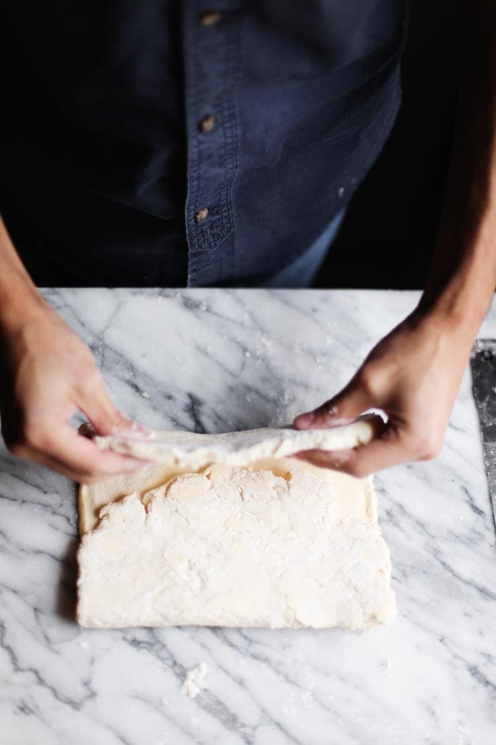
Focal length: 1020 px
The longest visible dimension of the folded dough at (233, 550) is 0.240 m.
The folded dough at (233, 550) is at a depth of 0.798 m.
